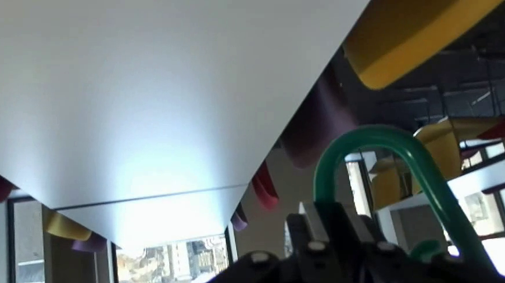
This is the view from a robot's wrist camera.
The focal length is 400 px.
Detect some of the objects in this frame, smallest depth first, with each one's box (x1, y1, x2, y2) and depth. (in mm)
- purple chair: [280, 66, 357, 169], 1206 mm
- yellow chair: [45, 212, 92, 241], 1760 mm
- red chair: [252, 161, 279, 211], 1942 mm
- purple chair: [72, 233, 107, 253], 2467 mm
- purple chair: [231, 203, 248, 231], 2545 mm
- yellow chair: [371, 158, 407, 209], 2999 mm
- window: [346, 154, 373, 217], 4124 mm

